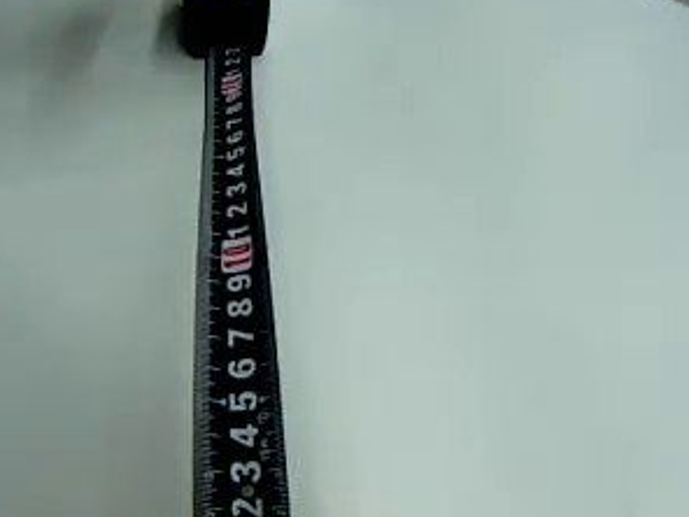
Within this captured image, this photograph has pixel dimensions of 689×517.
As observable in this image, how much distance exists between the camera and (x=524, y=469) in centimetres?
14.3

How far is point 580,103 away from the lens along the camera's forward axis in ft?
0.89

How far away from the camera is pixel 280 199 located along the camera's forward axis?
0.624ft

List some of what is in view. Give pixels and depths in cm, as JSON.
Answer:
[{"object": "case", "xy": [224, 8], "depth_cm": 21.8}, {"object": "blade", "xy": [238, 308], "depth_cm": 14.6}]

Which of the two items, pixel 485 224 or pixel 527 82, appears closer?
pixel 485 224

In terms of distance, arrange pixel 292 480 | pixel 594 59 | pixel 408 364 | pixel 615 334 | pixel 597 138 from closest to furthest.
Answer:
1. pixel 292 480
2. pixel 408 364
3. pixel 615 334
4. pixel 597 138
5. pixel 594 59

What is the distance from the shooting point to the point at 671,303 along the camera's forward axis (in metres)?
0.19

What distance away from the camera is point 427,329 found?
0.17 meters

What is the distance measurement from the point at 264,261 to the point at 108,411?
0.07m

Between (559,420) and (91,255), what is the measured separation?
179mm

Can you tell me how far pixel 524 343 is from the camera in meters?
0.17

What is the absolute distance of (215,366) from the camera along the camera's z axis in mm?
135

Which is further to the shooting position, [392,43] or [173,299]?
[392,43]

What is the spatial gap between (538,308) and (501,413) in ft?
0.15

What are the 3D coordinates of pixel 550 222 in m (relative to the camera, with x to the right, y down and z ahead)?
(0.092, -0.018, 0.206)

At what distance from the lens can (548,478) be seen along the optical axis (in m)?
0.14

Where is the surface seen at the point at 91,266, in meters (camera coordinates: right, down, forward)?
(-0.091, 0.001, 0.162)
